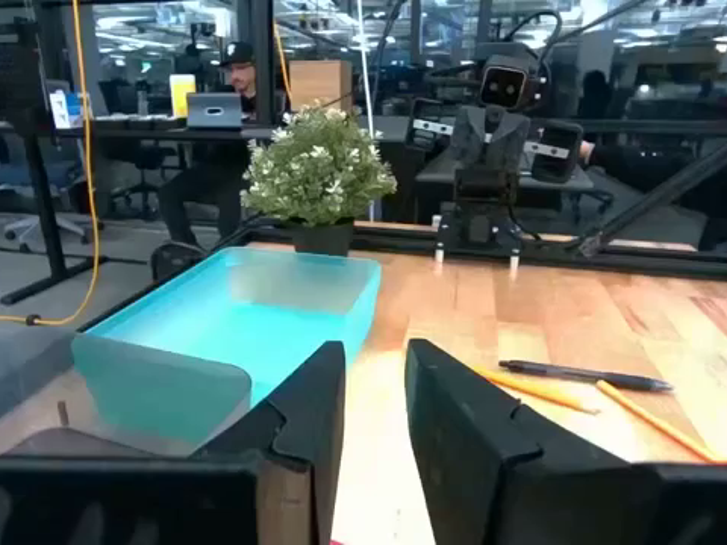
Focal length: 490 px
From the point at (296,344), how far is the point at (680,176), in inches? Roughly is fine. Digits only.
21
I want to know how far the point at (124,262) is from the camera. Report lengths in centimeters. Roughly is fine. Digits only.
310
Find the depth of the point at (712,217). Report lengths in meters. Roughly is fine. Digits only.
0.74
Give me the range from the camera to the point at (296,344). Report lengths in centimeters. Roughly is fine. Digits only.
49
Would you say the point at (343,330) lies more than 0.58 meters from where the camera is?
no
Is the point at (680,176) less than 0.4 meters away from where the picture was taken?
no
